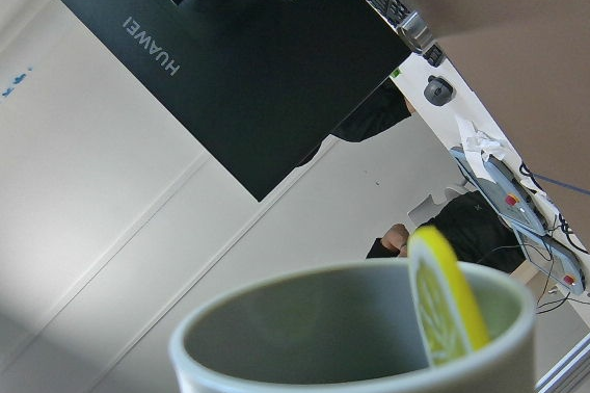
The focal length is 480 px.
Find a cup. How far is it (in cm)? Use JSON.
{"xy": [294, 343], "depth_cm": 14.2}
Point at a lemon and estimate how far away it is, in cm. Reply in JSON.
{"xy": [453, 330], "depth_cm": 11.2}
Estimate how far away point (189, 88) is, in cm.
70.4
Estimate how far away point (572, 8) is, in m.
0.423
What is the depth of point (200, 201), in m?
2.612
